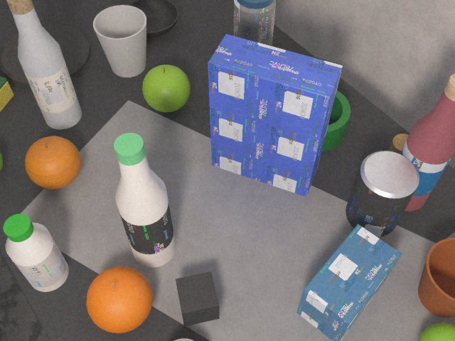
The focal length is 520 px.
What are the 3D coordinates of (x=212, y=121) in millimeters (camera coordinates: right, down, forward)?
(-21, -67, 713)

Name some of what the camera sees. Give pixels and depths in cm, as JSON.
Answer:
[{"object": "bottle", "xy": [35, 253], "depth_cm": 60.6}]

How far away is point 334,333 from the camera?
0.62 metres

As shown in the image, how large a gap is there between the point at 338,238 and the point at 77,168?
0.39 meters

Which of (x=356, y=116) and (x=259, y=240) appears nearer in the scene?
(x=259, y=240)

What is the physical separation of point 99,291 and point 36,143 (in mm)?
256

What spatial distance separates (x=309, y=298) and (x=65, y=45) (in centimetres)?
62.8

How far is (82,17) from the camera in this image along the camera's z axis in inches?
39.54

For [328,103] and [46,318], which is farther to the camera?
[46,318]

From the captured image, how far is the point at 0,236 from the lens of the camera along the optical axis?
72.8 centimetres

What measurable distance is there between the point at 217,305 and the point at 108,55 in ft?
1.55

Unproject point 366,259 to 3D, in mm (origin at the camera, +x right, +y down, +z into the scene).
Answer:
(167, 107, 623)

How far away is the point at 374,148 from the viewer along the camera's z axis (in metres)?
0.82

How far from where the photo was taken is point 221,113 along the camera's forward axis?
0.69m

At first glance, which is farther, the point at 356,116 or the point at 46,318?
the point at 356,116

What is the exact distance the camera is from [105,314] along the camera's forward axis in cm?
59.9

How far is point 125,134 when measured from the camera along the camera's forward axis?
1.761ft

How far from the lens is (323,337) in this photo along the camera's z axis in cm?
64.6
